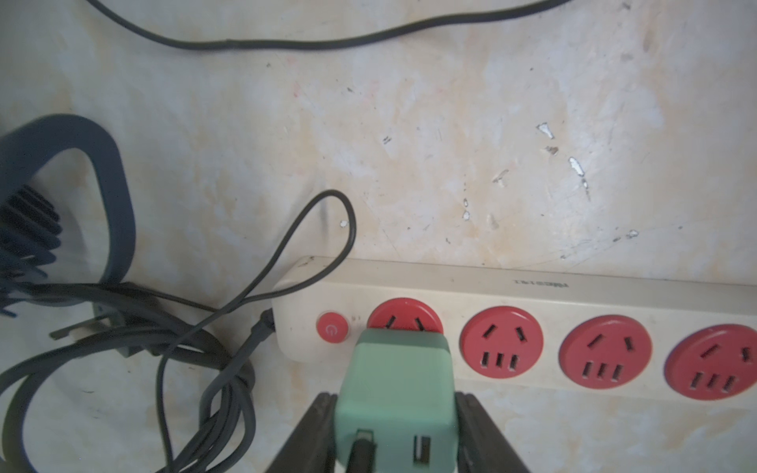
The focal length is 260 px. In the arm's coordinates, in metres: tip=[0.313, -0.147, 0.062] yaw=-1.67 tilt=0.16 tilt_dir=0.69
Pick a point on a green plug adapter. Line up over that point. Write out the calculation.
Green plug adapter: at (395, 403)
Spot straight below the gripper: (387, 399)
Error right in the image ≈ 0.004 m
Error up in the image ≈ 0.010 m
Image right, in the arm's axes = (cos(yaw), sin(yaw)) = (cos(-1.67), sin(-1.67)) = (-0.099, -0.995)
Image up, in the arm's axes = (-sin(yaw), cos(yaw)) = (0.995, -0.099)
Move = error right * image right + error up * image up = 0.004 * (-0.099, -0.995) + 0.010 * (0.995, -0.099) = (0.010, -0.005) m
Target = tip + move = (0.313, -0.147) + (0.010, -0.005) = (0.323, -0.152) m
Length of the move = sqrt(0.010^2 + (-0.005)^2) = 0.011 m
Lined up before moving (within 0.02 m)? 0.011 < 0.02, so yes
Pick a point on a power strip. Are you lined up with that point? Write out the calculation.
Power strip: at (674, 308)
Spot straight below the gripper: (387, 399)
Error right in the image ≈ 0.116 m
Error up in the image ≈ 0.021 m
Image right, in the arm's axes = (cos(yaw), sin(yaw)) = (cos(-1.67), sin(-1.67)) = (-0.099, -0.995)
Image up, in the arm's axes = (-sin(yaw), cos(yaw)) = (0.995, -0.099)
Move = error right * image right + error up * image up = 0.116 * (-0.099, -0.995) + 0.021 * (0.995, -0.099) = (0.009, -0.117) m
Target = tip + move = (0.313, -0.147) + (0.009, -0.117) = (0.322, -0.264) m
Length of the move = sqrt(0.009^2 + (-0.117)^2) = 0.117 m
Lined up (within 0.02 m)? 0.117 >= 0.02, so no
